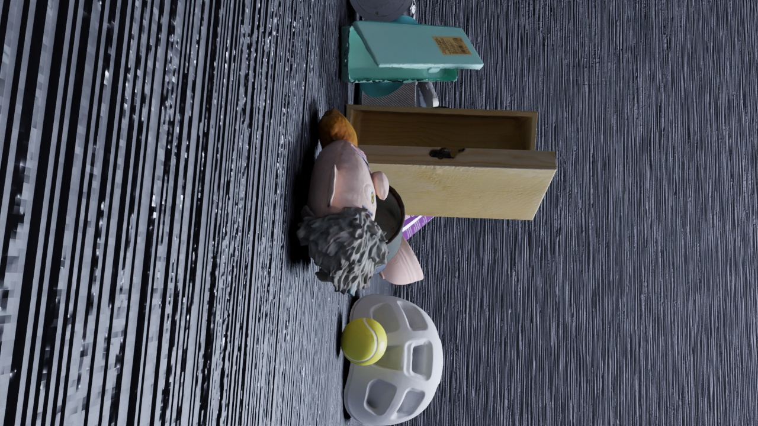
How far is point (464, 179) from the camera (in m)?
0.618
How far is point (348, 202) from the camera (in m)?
0.445
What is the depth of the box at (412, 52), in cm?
66.8
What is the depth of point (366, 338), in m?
0.726
